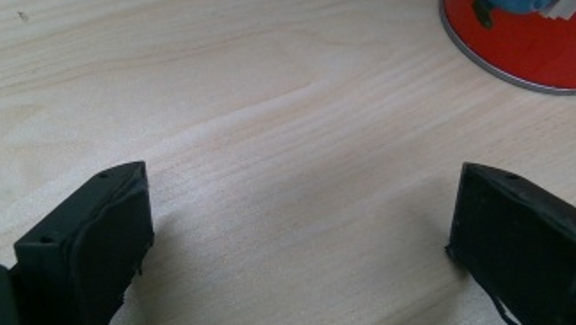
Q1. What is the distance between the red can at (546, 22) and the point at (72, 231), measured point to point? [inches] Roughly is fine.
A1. Around 5 in

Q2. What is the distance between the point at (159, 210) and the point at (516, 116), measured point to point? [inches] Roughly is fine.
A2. Around 5 in

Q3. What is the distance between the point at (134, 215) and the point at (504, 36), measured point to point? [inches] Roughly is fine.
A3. Around 5 in

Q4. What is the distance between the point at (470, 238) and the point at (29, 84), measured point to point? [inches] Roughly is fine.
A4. Around 5 in

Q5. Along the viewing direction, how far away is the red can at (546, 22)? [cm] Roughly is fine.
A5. Around 11 cm

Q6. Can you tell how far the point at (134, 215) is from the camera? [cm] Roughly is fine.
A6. Around 8 cm

